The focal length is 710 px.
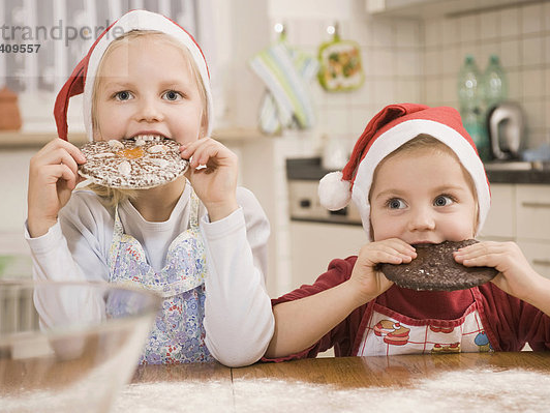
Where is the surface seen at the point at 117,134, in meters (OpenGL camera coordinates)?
(-0.24, 0.11, -1.06)

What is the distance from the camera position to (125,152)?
3.30 feet

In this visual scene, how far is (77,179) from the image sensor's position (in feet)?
3.21

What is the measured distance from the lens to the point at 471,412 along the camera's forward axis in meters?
0.69

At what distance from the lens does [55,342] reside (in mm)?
442

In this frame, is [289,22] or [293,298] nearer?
[293,298]

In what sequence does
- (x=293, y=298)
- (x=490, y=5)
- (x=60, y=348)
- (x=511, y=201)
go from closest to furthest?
(x=60, y=348)
(x=293, y=298)
(x=511, y=201)
(x=490, y=5)

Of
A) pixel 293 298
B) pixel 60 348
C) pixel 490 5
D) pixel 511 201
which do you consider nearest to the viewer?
pixel 60 348

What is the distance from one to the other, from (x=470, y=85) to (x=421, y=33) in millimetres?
487

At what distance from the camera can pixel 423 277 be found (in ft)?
2.90

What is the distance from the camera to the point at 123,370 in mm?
483

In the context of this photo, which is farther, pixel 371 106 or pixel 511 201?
pixel 371 106

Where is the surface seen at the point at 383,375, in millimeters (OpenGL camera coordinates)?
(126, -196, -822)

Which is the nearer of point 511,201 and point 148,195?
point 148,195

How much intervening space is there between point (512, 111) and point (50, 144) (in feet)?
8.07

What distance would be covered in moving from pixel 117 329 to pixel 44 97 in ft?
9.89

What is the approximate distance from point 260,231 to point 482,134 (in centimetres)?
218

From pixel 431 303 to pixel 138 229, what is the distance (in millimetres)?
474

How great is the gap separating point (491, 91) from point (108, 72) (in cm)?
243

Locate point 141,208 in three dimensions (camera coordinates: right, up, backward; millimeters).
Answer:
(-211, -3, -1116)

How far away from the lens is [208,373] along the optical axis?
34.3 inches

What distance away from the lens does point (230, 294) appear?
958 mm

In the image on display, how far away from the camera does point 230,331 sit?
36.7 inches
